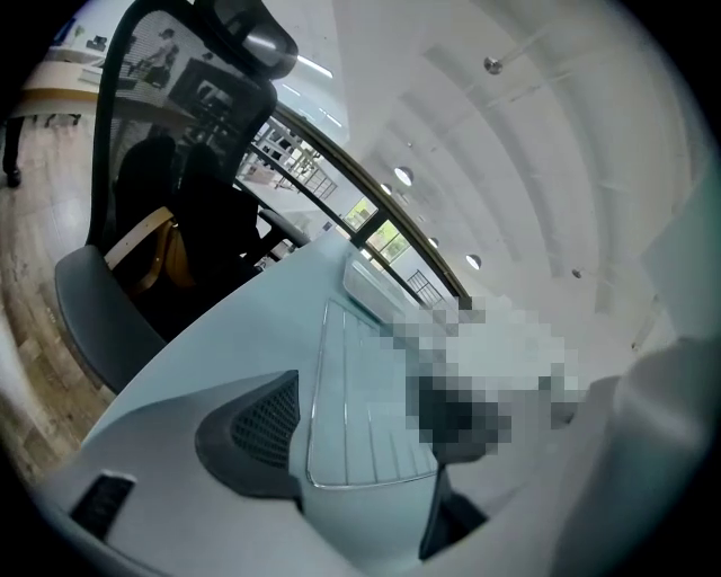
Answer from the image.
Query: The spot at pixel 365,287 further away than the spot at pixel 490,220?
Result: no
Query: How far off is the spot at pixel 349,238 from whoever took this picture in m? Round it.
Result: around 0.8 meters
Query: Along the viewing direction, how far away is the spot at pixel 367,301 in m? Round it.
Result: around 0.4 meters
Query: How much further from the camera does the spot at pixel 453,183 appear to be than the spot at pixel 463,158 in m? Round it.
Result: around 0.8 meters
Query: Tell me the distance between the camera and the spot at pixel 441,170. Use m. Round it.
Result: around 3.6 meters
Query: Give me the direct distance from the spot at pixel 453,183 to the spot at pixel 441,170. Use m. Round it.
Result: around 0.5 meters
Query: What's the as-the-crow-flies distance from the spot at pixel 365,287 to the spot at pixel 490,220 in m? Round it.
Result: around 5.0 meters
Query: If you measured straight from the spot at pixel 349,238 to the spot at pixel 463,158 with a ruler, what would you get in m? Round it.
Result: around 4.1 meters
